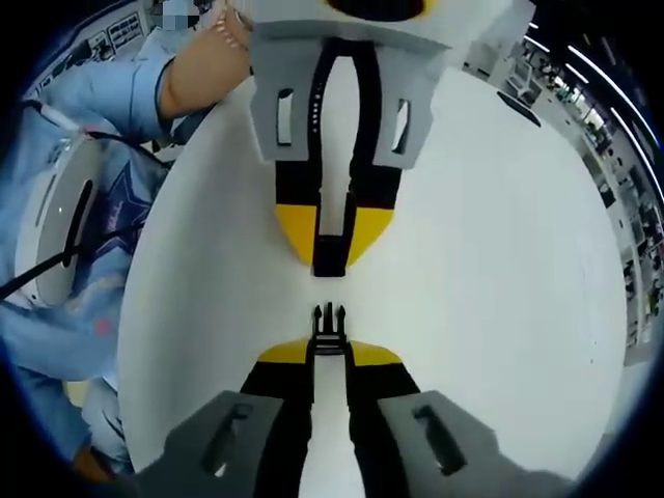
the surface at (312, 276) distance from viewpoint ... 136 millimeters.
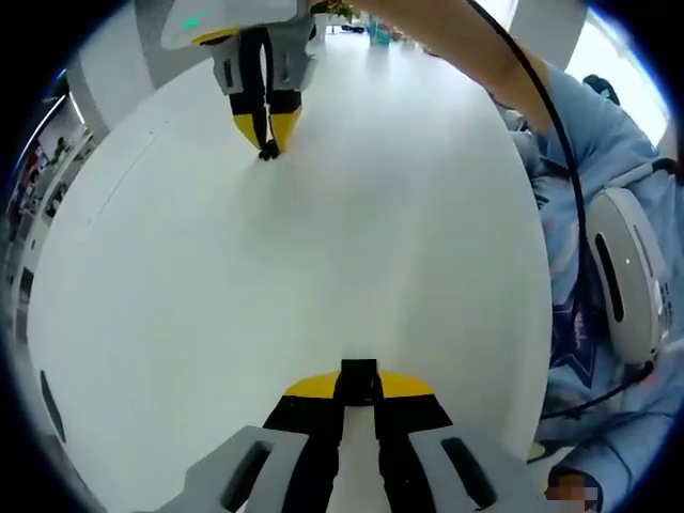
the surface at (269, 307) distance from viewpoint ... 132 millimeters.
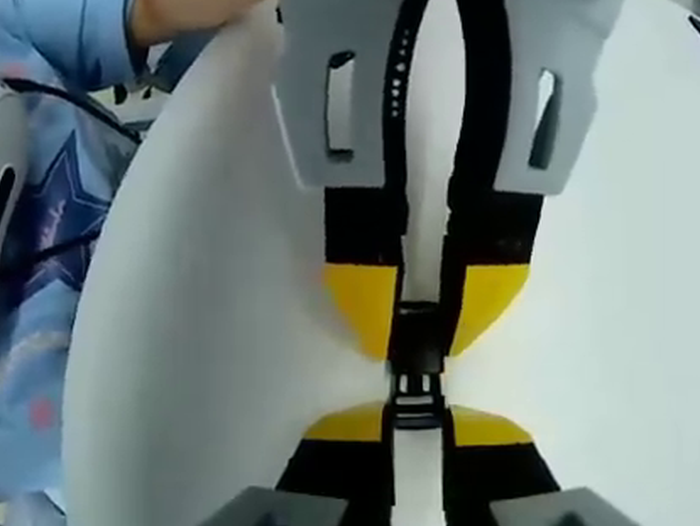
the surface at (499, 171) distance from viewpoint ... 74 millimeters.
